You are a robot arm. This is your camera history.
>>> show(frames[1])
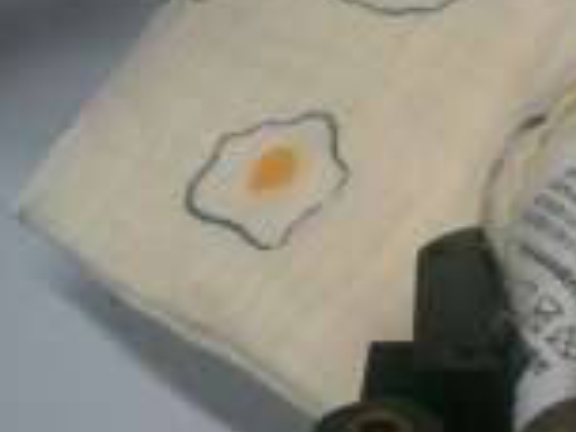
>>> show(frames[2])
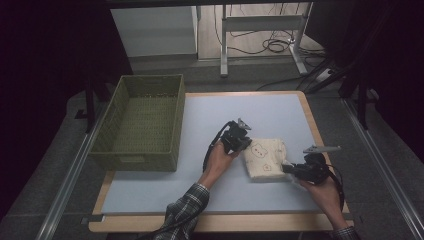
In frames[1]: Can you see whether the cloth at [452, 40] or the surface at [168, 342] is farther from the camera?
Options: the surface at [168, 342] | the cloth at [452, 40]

the surface at [168, 342]

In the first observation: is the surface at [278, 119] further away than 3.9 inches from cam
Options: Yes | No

Yes

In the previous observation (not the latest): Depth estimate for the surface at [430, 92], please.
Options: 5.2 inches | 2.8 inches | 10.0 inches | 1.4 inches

5.2 inches

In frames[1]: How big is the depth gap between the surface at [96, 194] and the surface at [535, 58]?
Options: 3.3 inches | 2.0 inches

2.0 inches

